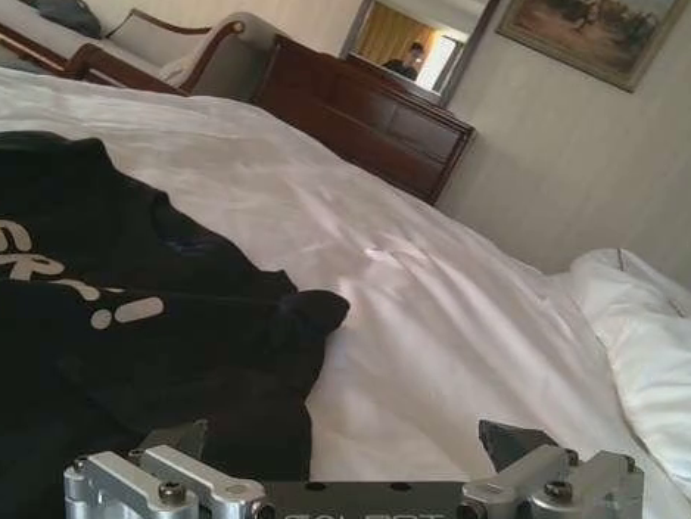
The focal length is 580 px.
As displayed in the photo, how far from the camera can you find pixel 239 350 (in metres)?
0.41

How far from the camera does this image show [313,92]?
121.15 inches

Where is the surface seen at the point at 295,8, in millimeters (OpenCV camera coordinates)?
(-300, -1484, 3501)

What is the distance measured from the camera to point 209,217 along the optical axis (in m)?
0.65

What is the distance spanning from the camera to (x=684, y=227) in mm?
3177

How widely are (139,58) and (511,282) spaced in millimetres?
3280

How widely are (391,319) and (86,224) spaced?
1.019 ft

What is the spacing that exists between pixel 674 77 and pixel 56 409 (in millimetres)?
3496

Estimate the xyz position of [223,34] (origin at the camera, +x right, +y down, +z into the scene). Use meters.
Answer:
(-0.605, -1.105, 2.887)

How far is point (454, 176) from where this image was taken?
343.4 centimetres

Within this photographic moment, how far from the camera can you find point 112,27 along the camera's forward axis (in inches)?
149.55

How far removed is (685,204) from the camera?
10.365 ft

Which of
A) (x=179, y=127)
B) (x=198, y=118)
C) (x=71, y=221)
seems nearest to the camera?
(x=71, y=221)

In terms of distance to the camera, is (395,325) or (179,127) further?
(179,127)

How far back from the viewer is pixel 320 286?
24.32 inches

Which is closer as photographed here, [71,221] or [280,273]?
[71,221]

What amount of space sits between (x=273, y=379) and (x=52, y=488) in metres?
0.18

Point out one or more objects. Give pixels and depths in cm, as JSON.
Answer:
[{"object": "shirt", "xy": [30, 341], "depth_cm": 31.7}]
